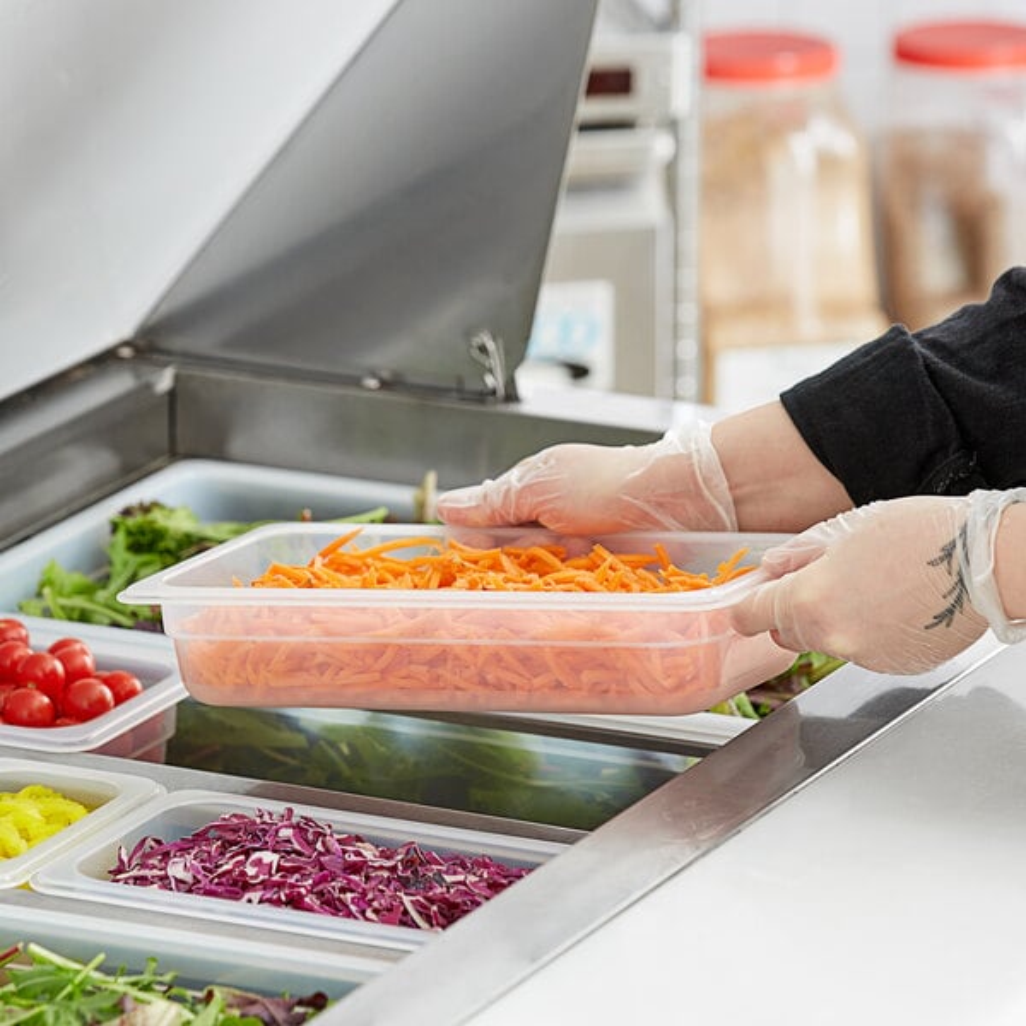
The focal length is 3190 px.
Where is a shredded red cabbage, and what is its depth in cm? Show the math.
Location: (315, 871)
Edges: (120, 850), (524, 874)
Span in pixels = √((524 − 120)² + (874 − 850)²) = 405 px
Actual span ≈ 19.0 cm
Depth = focal length × actual span ÷ span in pixels = 3190 × 19.0 ÷ 405 = 149.7 cm
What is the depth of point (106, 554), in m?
1.963
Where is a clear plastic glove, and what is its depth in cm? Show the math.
Location: (604, 488)
Edges: (440, 501), (724, 481)
Span in pixels = √((724 − 440)² + (501 − 481)²) = 285 px
Actual span ≈ 15.5 cm
Depth = focal length × actual span ÷ span in pixels = 3190 × 15.5 ÷ 285 = 173.5 cm
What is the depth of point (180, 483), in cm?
205.3
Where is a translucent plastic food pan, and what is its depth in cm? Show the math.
Location: (460, 631)
Edges: (122, 595), (789, 657)
Span in pixels = √((789 − 122)² + (657 − 595)²) = 670 px
Actual span ≈ 32.6 cm
Depth = focal length × actual span ÷ span in pixels = 3190 × 32.6 ÷ 670 = 155.2 cm
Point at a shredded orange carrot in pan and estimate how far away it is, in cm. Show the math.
Location: (464, 631)
Edges: (176, 636), (731, 631)
Span in pixels = √((731 − 176)² + (636 − 631)²) = 555 px
Actual span ≈ 27.0 cm
Depth = focal length × actual span ÷ span in pixels = 3190 × 27.0 ÷ 555 = 155.2 cm
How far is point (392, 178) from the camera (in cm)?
194.9
